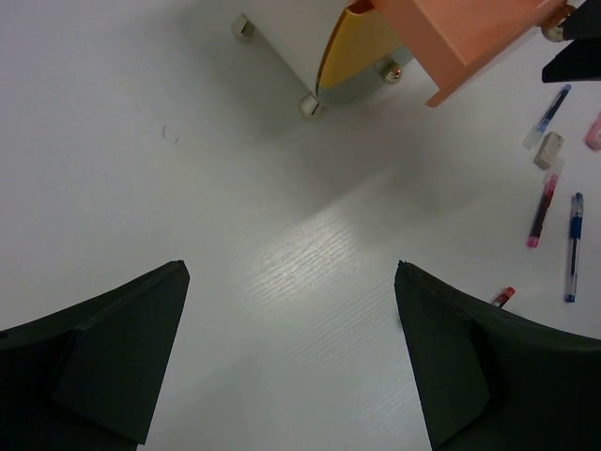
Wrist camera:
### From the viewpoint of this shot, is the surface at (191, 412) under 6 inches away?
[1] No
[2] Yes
1

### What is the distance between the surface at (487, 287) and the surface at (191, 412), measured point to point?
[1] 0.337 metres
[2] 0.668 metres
1

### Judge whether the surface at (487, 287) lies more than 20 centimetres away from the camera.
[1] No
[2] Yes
2

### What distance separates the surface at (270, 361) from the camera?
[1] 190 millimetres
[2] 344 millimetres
2

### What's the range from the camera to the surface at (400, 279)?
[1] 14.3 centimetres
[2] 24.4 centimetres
1

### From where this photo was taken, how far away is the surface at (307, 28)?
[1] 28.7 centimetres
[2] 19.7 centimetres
1

